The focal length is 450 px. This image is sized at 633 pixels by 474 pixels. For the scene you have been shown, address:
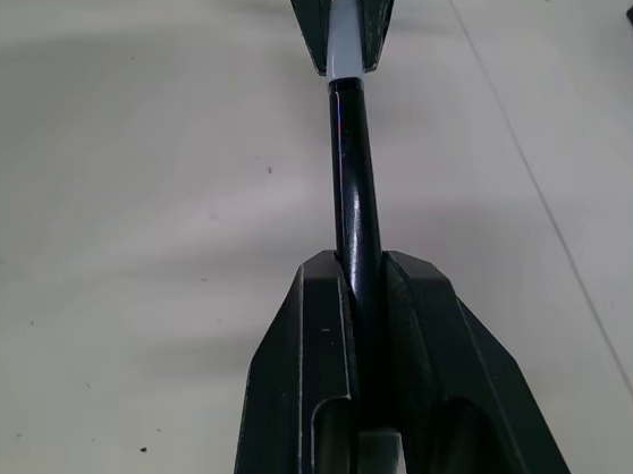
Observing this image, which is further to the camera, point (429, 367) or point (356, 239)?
point (356, 239)

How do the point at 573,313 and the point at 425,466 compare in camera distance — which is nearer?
the point at 425,466

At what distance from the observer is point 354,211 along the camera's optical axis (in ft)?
0.314

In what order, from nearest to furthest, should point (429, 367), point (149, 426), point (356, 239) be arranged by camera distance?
point (429, 367) → point (356, 239) → point (149, 426)

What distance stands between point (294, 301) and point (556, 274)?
16.9cm

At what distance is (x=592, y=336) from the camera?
0.623 ft

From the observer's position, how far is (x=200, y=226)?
0.608ft

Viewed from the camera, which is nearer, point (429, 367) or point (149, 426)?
point (429, 367)

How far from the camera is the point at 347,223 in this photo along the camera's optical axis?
95 millimetres

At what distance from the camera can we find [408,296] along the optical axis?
0.236ft

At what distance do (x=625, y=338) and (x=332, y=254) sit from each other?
166 mm

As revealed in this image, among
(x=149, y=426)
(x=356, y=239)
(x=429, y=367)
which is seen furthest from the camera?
(x=149, y=426)

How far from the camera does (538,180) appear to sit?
0.223m

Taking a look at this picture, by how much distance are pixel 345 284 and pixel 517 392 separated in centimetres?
3.2

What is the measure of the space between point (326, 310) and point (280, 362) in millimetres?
11

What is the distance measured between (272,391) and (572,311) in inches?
6.95

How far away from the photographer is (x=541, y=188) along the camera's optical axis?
0.221 metres

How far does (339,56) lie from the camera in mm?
113

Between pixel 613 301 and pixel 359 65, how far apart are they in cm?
16.3

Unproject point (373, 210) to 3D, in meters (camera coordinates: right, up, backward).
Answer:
(0.012, 0.006, -0.097)

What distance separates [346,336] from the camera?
0.215ft

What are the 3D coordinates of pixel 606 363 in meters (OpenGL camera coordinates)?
(0.118, -0.051, -0.185)

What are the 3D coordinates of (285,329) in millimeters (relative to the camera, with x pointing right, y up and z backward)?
(-5, -14, -68)
